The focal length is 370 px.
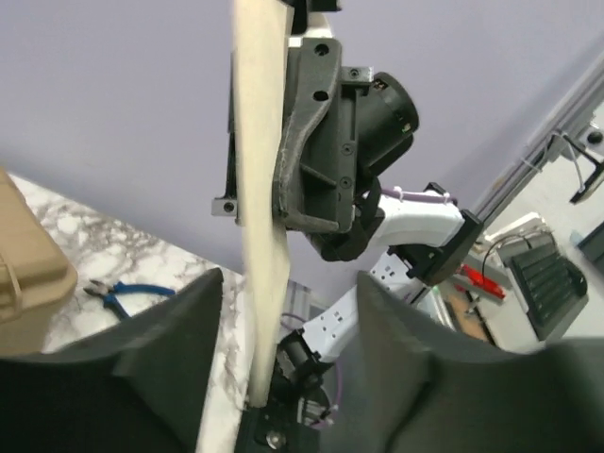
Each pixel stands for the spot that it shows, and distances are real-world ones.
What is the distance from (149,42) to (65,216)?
384 millimetres

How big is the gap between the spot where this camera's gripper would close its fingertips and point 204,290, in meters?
0.040

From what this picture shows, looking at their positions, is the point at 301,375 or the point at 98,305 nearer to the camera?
the point at 301,375

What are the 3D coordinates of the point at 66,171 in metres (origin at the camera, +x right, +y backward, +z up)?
(-0.523, -0.803, 0.131)

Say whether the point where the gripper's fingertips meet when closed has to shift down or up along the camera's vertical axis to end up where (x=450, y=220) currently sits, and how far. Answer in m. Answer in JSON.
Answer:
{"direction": "up", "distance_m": 0.032}

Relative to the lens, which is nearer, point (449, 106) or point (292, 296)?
point (449, 106)

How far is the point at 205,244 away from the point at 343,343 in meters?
0.442

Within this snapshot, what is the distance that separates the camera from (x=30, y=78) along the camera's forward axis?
70.5 cm

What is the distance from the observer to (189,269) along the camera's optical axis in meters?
0.802

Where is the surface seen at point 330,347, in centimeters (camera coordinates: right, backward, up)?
(3.9, -56.6, -17.9)

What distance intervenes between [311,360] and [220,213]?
41.8cm

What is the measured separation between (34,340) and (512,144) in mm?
839

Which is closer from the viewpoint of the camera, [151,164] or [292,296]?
[151,164]

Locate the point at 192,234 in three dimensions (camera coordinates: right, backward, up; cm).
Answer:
(-26.1, -86.2, -0.8)

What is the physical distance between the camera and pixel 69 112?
0.735 metres

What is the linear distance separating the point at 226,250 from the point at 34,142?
46.2 cm

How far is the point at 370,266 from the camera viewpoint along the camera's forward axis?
34.76 inches

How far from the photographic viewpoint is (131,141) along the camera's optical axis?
755 mm

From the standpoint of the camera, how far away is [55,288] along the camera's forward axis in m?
0.406

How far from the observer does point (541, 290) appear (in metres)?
0.685

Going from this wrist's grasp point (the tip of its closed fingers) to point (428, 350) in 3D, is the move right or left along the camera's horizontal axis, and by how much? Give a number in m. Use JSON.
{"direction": "right", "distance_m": 0.030}

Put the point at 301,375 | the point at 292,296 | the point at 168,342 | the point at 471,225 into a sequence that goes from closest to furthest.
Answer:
the point at 168,342, the point at 471,225, the point at 301,375, the point at 292,296

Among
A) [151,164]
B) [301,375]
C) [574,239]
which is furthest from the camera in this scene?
[574,239]

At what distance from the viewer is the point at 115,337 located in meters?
0.081

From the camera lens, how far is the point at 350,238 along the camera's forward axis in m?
0.318

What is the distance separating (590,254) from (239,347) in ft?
7.652

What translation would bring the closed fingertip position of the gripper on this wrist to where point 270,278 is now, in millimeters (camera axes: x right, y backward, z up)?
(-5, 27, 3)
